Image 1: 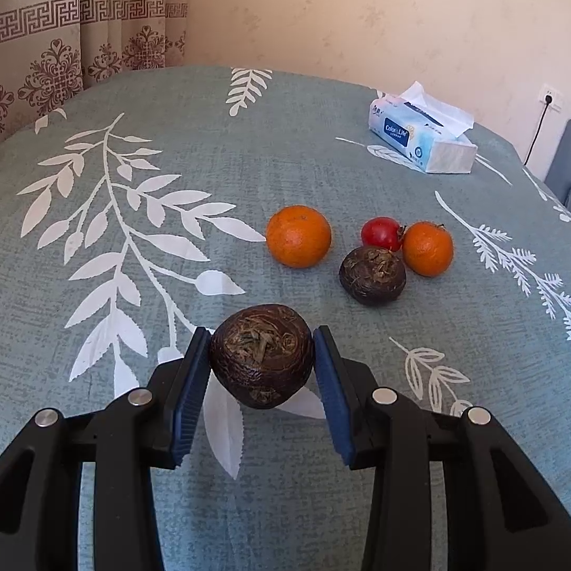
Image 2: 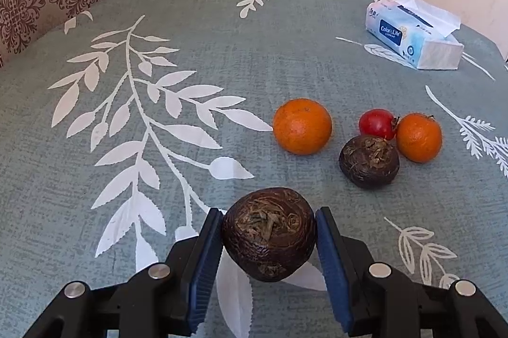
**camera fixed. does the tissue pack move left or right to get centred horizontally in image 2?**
left

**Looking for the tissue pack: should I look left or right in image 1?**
right

